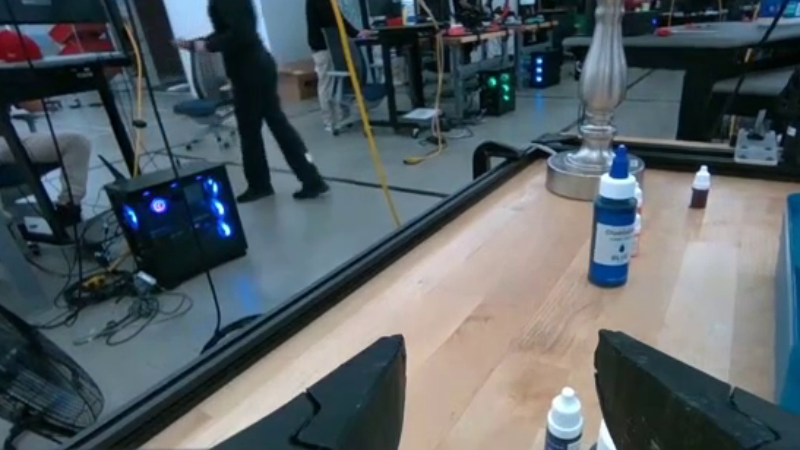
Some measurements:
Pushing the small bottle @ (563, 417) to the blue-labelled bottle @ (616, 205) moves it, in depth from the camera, farther
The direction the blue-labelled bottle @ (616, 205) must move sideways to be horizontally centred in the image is left.
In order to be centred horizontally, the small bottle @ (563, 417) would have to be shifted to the left.
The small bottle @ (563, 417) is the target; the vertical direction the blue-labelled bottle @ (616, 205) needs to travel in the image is down.
